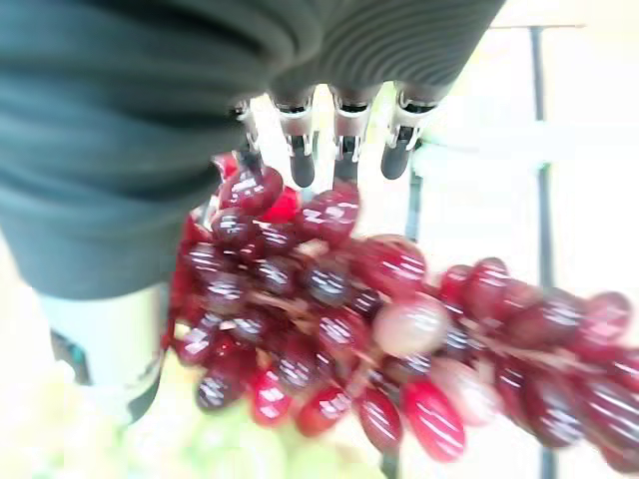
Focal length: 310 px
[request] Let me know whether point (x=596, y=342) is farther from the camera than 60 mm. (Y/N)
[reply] Y
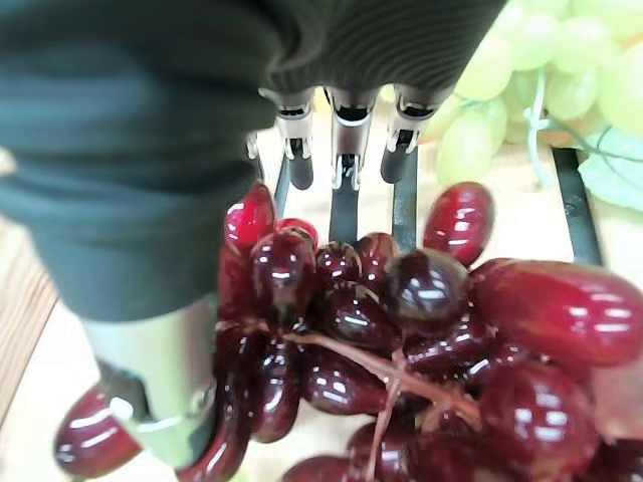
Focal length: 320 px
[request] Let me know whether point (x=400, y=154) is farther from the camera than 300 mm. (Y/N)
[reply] N
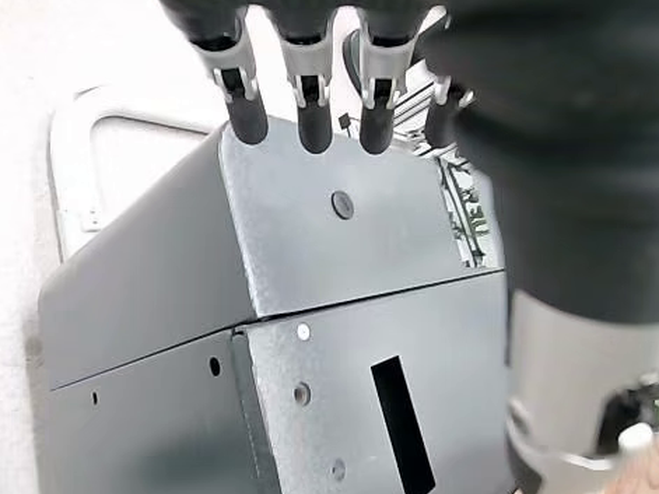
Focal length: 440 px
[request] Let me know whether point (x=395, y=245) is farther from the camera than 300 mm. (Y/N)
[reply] Y
